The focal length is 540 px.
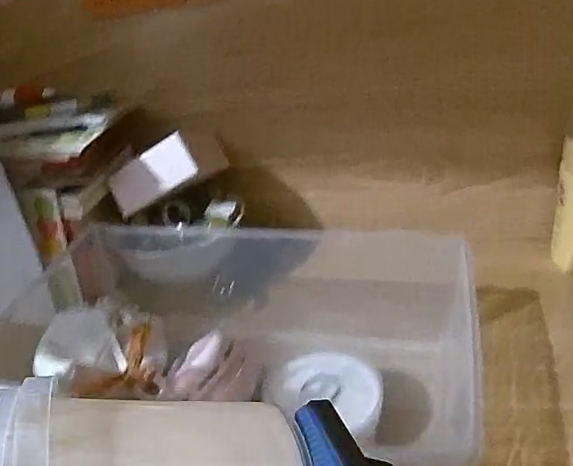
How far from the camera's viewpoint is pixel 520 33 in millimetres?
363

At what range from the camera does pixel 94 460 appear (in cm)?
8.8

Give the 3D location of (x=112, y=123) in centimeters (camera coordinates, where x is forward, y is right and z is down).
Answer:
(39.6, -13.0, -8.6)

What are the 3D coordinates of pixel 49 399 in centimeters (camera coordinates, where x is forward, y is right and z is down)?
(10.0, -4.8, 3.5)

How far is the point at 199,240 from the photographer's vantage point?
351 mm

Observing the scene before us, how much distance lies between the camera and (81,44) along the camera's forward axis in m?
0.414

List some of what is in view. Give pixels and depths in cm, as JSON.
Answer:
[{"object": "bin", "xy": [444, 306], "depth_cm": 33.6}]

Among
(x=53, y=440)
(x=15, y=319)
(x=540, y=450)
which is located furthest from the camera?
(x=15, y=319)

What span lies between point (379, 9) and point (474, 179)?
15.2 cm

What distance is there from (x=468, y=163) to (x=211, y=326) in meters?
0.239

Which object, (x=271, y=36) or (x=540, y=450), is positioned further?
(x=271, y=36)

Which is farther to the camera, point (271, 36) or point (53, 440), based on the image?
point (271, 36)

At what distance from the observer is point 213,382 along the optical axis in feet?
0.821

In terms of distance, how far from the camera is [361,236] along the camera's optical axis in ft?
1.072

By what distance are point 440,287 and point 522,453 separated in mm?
113

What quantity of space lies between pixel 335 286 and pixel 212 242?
0.084 metres

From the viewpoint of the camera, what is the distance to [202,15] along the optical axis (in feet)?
1.293

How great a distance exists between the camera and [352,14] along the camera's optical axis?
14.94 inches
